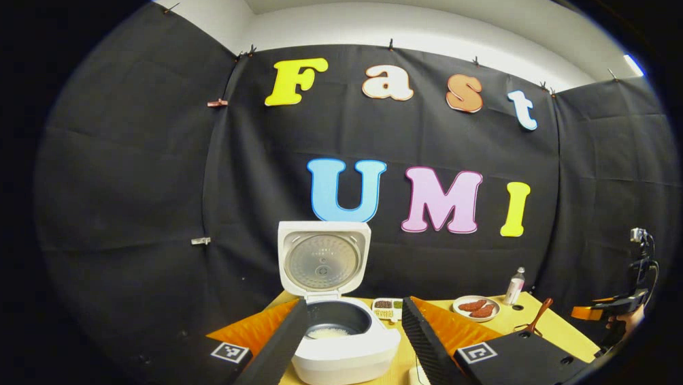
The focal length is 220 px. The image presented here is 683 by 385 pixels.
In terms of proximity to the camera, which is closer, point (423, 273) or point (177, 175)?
point (177, 175)

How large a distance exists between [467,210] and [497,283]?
47.3cm

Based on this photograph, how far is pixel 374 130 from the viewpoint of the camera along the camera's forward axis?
0.89 m

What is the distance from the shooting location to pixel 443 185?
0.84 meters

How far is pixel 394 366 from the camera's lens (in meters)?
0.37

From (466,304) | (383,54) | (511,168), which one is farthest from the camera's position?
(383,54)

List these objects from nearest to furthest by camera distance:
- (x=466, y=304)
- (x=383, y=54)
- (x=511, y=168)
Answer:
(x=466, y=304) < (x=511, y=168) < (x=383, y=54)

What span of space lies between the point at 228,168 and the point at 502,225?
1.30 meters

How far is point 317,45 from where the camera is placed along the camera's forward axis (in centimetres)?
89.8

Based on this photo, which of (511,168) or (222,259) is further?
(222,259)

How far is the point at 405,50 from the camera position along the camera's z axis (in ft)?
2.82

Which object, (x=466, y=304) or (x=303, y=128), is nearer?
(x=466, y=304)

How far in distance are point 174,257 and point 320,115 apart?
0.93m

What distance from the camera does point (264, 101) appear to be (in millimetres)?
915

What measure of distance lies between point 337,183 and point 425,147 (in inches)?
16.26

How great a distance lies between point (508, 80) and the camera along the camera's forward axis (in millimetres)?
762

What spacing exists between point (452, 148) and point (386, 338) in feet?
2.74

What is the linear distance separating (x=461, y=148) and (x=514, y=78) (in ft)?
2.22

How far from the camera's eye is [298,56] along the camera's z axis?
90.2cm

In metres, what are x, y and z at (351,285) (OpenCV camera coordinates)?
(0.026, 0.305, 0.582)

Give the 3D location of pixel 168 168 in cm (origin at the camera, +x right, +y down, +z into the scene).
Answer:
(-69.0, -11.8, 66.1)

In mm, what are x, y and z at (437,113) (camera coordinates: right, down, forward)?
(417, -405, 845)

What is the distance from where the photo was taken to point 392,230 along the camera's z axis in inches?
34.46
